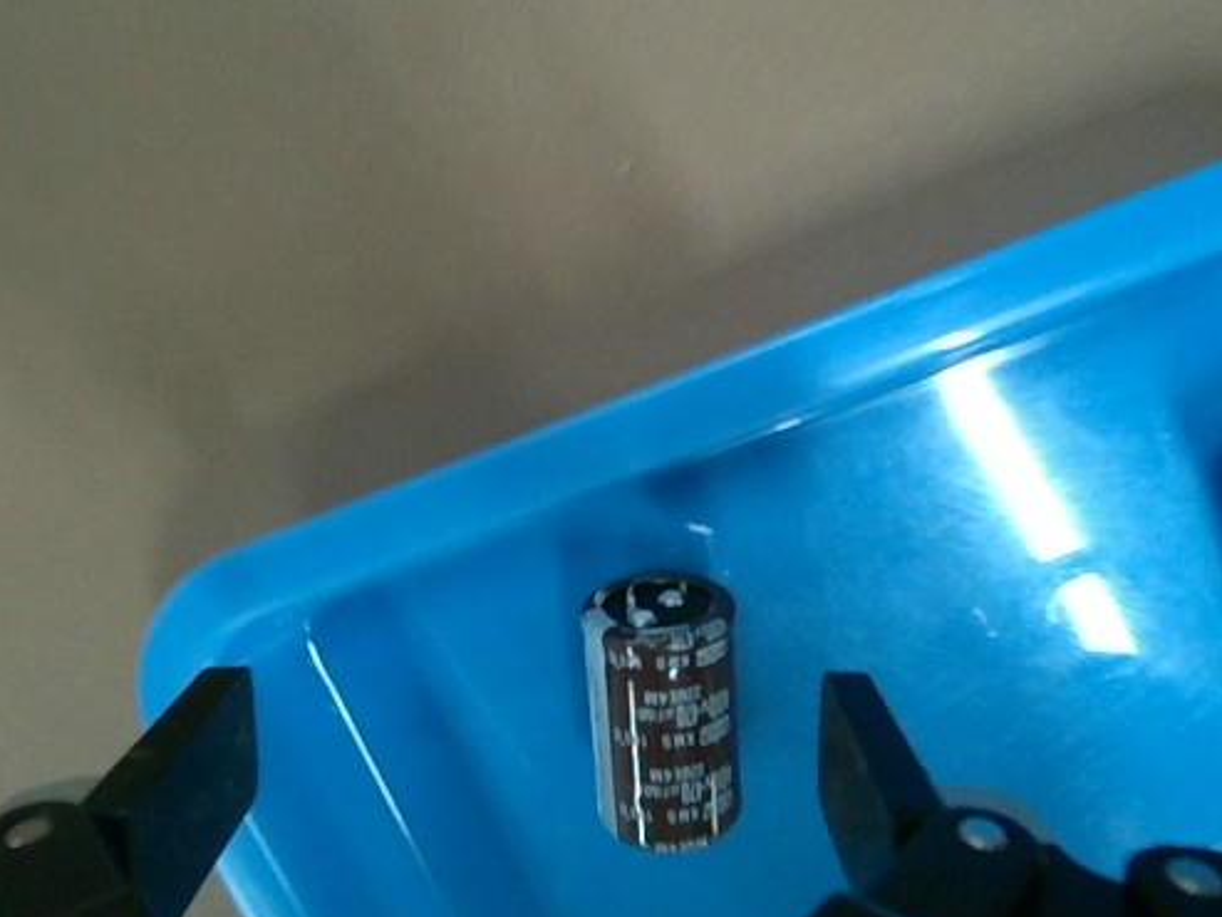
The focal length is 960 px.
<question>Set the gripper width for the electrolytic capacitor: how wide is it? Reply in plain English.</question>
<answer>Side to side, the width of the electrolytic capacitor is about 1.1 inches.</answer>
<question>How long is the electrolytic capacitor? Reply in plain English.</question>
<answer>The span of the electrolytic capacitor along its longest direction is 2.1 inches.</answer>
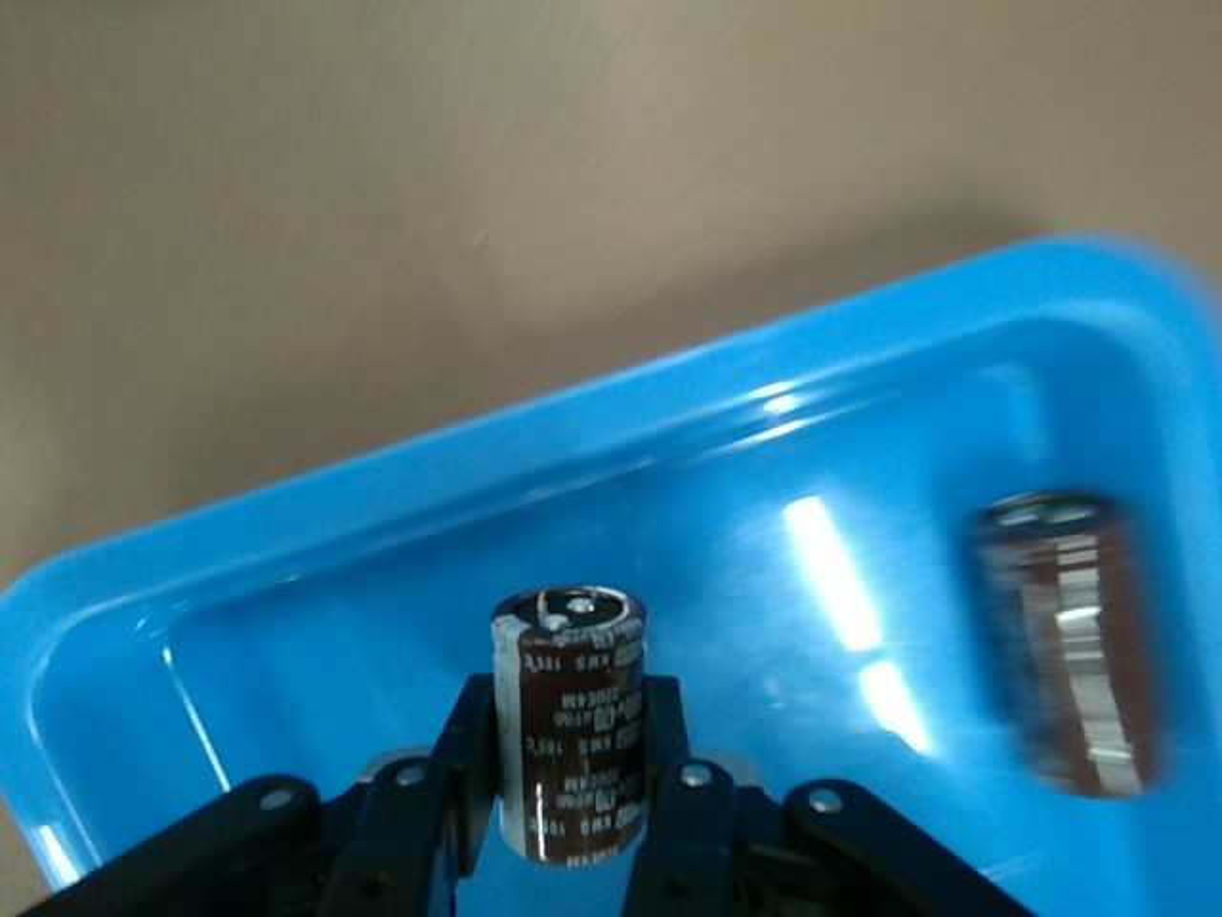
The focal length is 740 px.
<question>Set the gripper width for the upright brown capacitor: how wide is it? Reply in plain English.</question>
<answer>Side to side, the width of the upright brown capacitor is about 1.1 inches.</answer>
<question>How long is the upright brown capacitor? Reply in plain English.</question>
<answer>The span of the upright brown capacitor along its longest direction is 2.0 inches.</answer>
